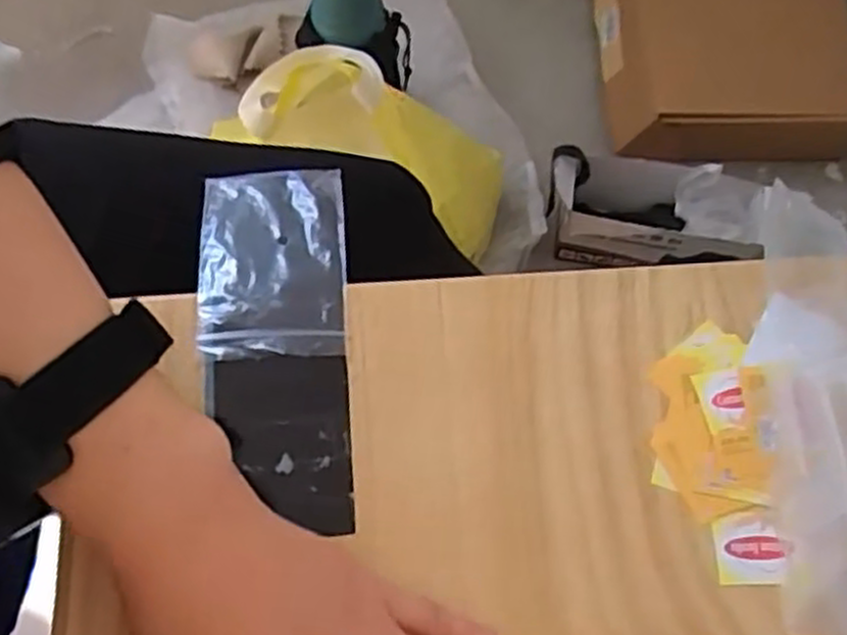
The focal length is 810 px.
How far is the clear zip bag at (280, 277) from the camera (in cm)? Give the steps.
Edge pixels: (271, 171), (271, 354)
True size ≈ 8.6 cm
Size in pixels = 354 - 171 = 183 px
Distance from the camera = focal length · true size / size in pixels = 810 · 8.6 / 183 = 38.1 cm
